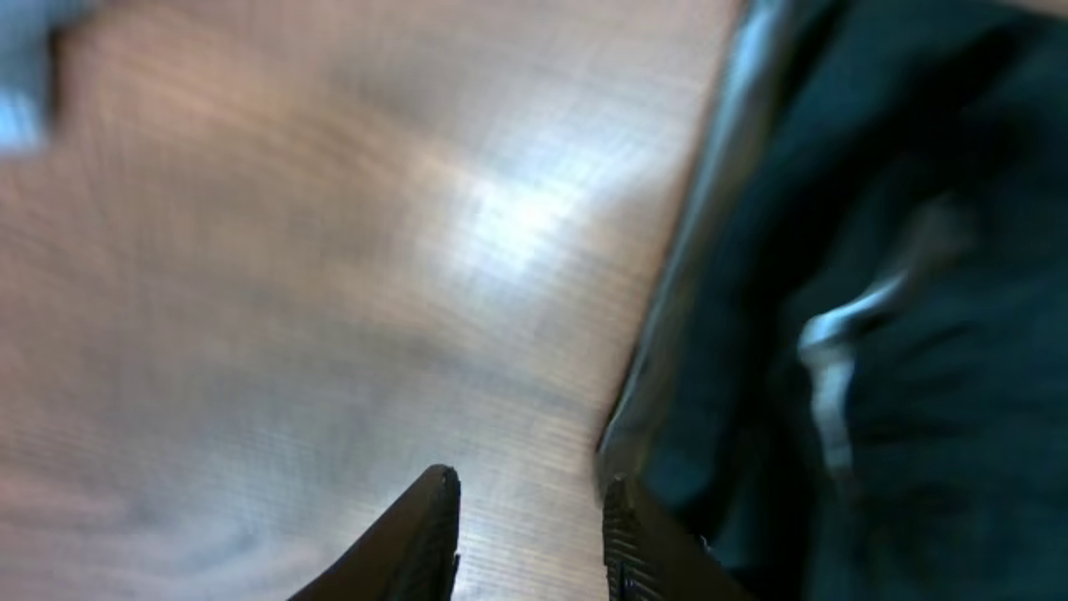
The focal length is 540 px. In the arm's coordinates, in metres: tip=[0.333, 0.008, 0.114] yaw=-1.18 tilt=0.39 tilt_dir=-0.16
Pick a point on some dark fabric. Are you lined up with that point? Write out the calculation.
Dark fabric: pixel (925, 117)
Where the gripper would land: (467, 349)
Offset right in the picture ≈ 0.202 m
Offset up in the picture ≈ 0.099 m
Picture right, in the arm's axes = (cos(yaw), sin(yaw)) = (cos(-1.18), sin(-1.18)) = (0.381, -0.925)
Picture up, in the arm's axes = (-sin(yaw), cos(yaw)) = (0.925, 0.381)
Move = offset right × picture right + offset up × picture up = 0.202 × (0.381, -0.925) + 0.099 × (0.925, 0.381) = (0.169, -0.149) m
New position = tip + move = (0.333, 0.008) + (0.169, -0.149) = (0.502, -0.141) m
Distance to move = √(0.169² + (-0.149)²) = 0.225 m
Lined up (within 0.02 m)? 0.225 ≥ 0.02, so no
